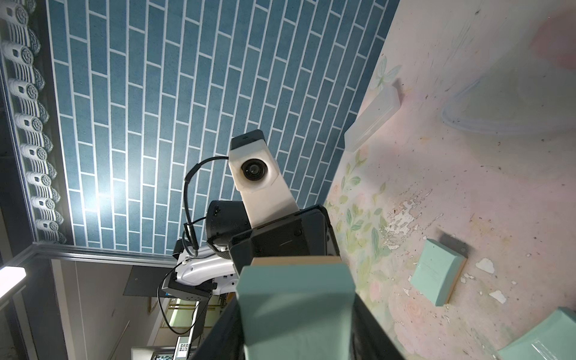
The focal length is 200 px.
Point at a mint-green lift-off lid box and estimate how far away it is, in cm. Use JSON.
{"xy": [441, 263], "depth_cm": 30.4}
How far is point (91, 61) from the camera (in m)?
0.51
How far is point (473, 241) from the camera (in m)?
0.29
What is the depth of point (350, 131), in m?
0.62
